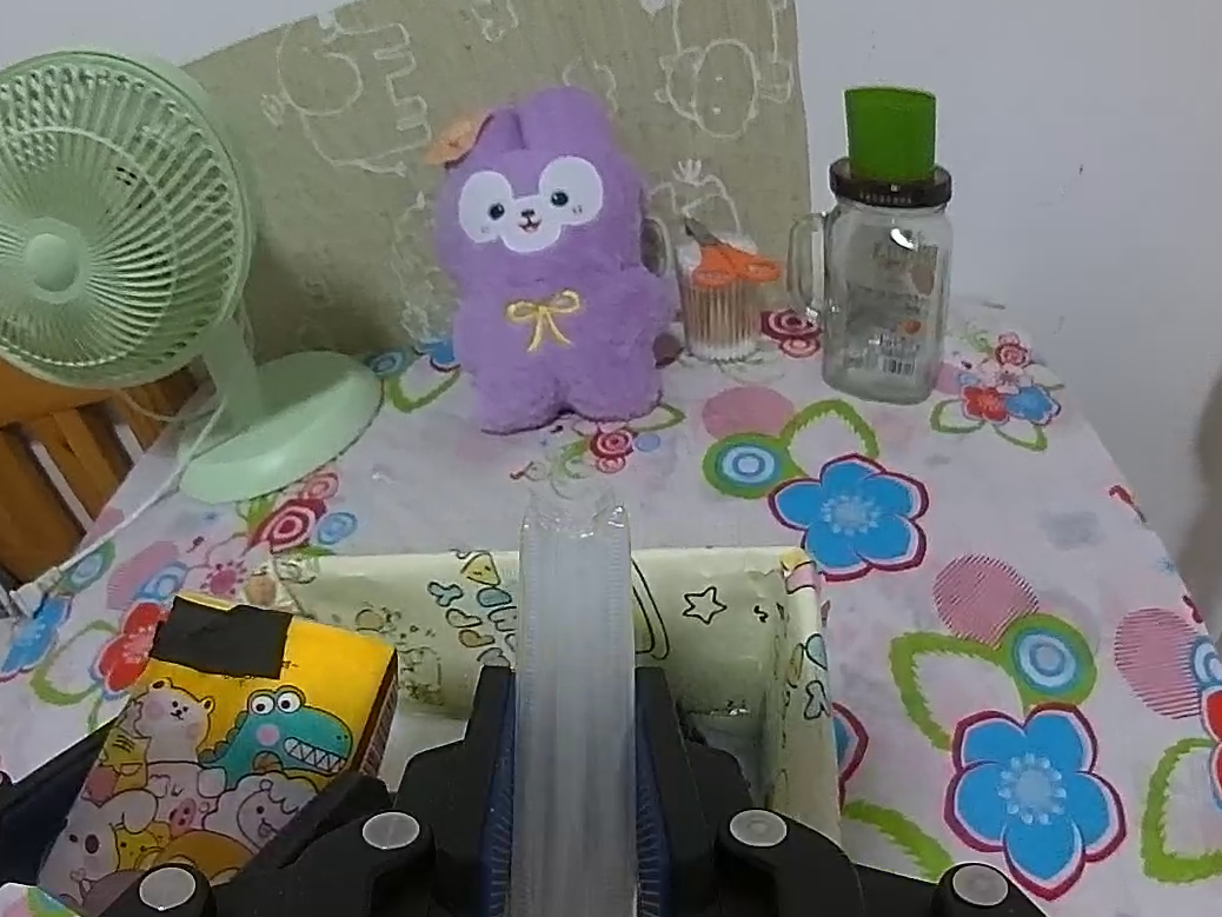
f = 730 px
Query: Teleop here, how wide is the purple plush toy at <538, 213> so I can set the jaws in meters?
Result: 0.116
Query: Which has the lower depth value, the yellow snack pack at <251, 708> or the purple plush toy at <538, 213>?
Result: yellow snack pack
